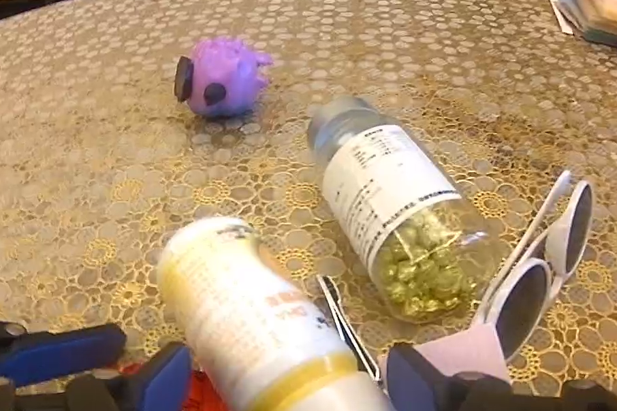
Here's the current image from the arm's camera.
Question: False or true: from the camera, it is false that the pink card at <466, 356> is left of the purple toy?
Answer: true

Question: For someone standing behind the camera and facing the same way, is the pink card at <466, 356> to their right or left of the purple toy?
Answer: right

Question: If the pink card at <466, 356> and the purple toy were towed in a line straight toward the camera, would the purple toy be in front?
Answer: no

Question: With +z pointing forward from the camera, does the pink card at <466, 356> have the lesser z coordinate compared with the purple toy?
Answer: yes

